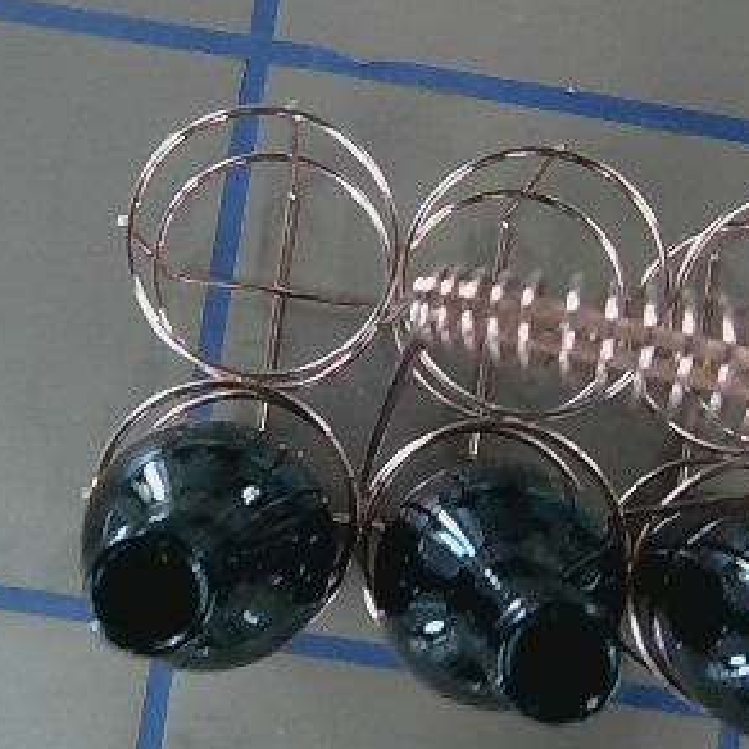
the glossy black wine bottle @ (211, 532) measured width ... 0.069 m
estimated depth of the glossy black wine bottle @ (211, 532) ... 0.250 m
